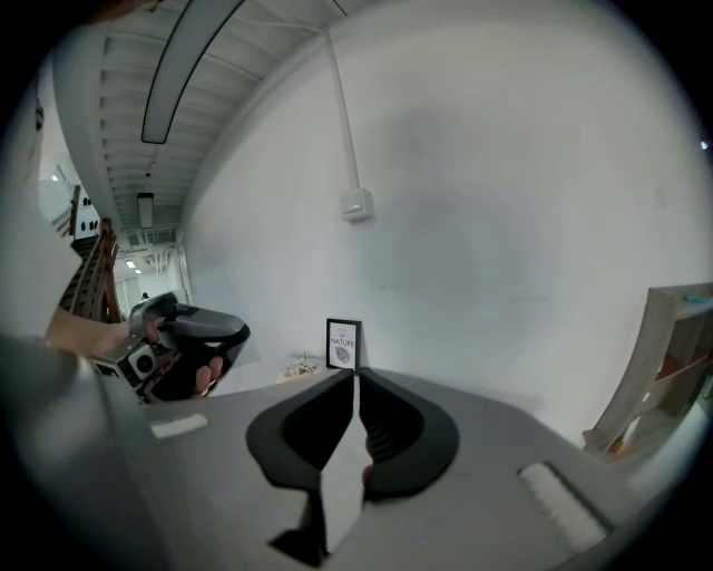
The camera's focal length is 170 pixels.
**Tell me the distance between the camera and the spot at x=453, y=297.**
About 42.6 centimeters.

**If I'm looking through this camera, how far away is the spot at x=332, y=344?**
About 63.3 centimeters.

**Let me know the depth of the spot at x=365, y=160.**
About 46.2 centimeters.

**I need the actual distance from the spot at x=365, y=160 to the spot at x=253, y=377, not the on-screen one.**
About 92.1 centimeters.

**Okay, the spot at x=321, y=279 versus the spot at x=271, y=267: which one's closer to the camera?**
The spot at x=321, y=279.

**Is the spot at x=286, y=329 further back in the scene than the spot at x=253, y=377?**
Yes.

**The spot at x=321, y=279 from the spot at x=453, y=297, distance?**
About 45.9 centimeters.

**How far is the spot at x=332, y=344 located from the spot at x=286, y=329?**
About 32.6 centimeters.

